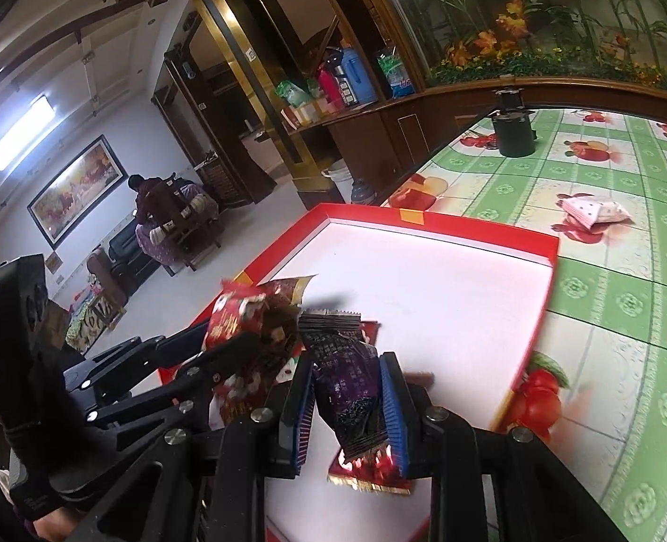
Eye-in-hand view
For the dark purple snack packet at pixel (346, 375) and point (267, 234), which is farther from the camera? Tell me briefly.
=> Probably point (267, 234).
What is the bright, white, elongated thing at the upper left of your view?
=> It is a lit ceiling light.
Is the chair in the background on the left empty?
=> No, someone is there.
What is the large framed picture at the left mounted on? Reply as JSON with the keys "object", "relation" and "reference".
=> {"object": "framed picture", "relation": "on", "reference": "wall"}
